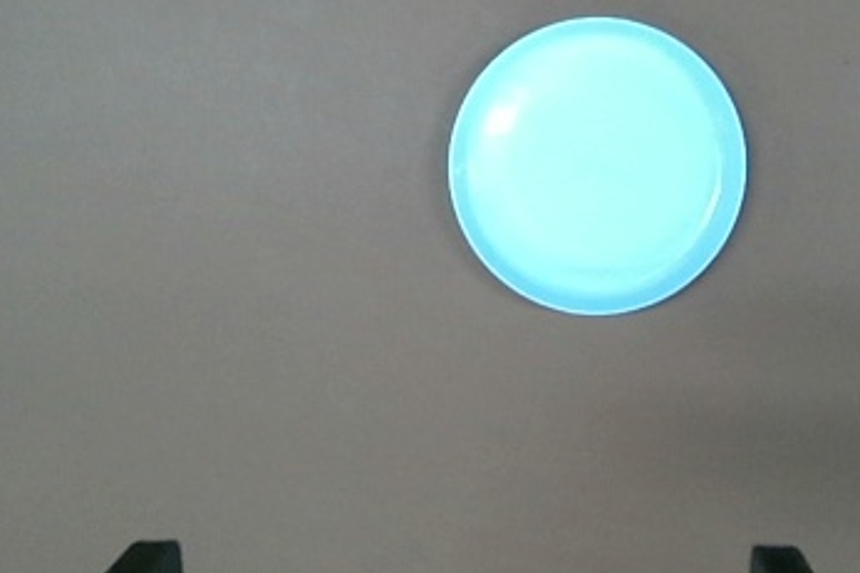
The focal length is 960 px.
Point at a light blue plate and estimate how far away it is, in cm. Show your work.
Pixel: (598, 137)
Endpoints: (449, 166), (744, 166)
Size in the image = 744 − 449 = 295 px
Real size ≈ 18.5 cm
Depth = focal length × real size / size in the image = 960 × 18.5 / 295 = 60.2 cm
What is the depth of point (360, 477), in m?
0.64
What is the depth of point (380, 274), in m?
0.63
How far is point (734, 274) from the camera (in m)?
0.62
